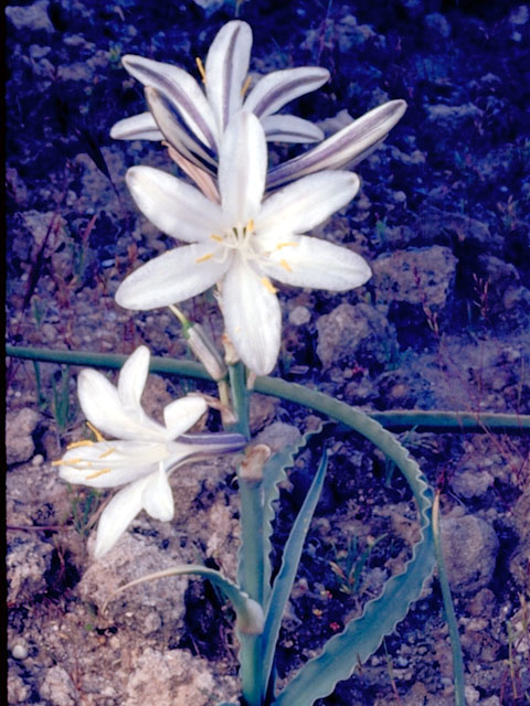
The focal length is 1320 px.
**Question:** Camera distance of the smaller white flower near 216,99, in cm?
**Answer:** 46.4 cm

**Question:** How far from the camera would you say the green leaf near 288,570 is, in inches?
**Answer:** 21.3 in

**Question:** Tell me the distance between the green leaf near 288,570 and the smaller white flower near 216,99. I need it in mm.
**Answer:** 196 mm

